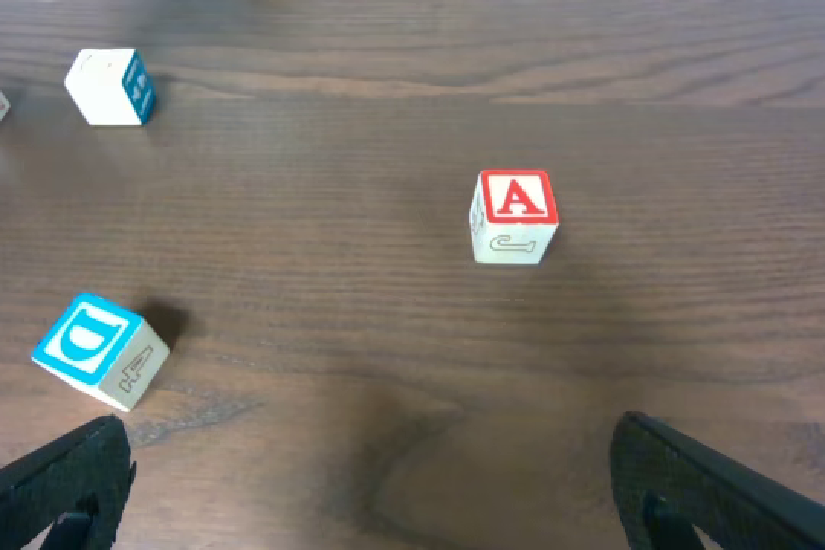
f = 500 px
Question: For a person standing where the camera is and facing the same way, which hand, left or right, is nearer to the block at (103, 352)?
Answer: left

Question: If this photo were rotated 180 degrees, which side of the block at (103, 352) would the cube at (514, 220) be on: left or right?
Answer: left

